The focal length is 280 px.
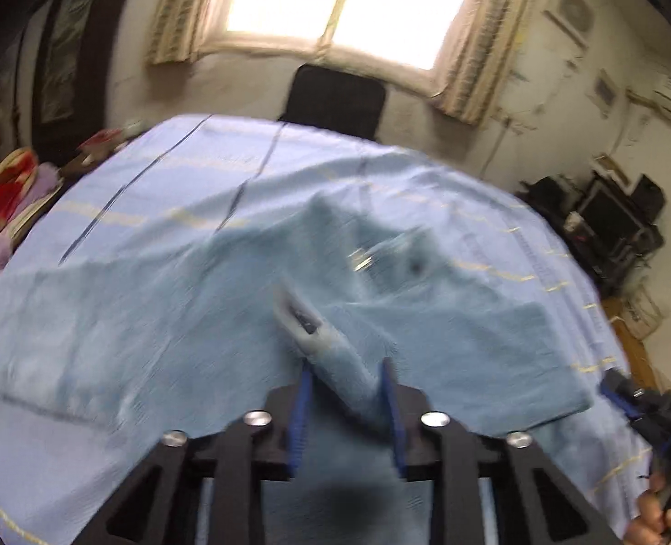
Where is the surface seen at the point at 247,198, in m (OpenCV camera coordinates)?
(-0.093, -0.079, 0.283)

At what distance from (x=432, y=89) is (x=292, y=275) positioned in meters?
1.249

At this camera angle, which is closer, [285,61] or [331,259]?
[331,259]

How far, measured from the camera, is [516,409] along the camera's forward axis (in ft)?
0.527

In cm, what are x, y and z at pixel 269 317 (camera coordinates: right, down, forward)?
(-4.2, 2.8, 17.3)

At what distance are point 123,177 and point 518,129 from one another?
5.276 feet

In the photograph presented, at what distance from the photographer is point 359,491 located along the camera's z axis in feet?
0.358

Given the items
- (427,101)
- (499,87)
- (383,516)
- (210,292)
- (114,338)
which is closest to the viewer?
(383,516)

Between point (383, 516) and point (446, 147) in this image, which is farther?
point (446, 147)

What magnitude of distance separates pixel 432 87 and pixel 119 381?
4.534ft

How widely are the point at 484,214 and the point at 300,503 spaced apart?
0.515 m

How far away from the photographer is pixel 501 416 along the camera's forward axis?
0.513 ft

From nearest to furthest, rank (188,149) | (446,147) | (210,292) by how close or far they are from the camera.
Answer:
(210,292) < (188,149) < (446,147)

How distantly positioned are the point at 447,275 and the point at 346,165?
0.242 m

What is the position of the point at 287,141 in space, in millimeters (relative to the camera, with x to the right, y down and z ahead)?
(-83, -226, 444)

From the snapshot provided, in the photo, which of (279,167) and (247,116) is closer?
(279,167)

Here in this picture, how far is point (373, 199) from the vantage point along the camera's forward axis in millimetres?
365

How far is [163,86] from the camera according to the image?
91.2 centimetres

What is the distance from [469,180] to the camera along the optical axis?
560mm

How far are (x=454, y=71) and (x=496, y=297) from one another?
112.8 cm

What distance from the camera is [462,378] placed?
0.177m

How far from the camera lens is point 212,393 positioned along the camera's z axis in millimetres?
126

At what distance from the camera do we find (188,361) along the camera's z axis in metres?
0.135
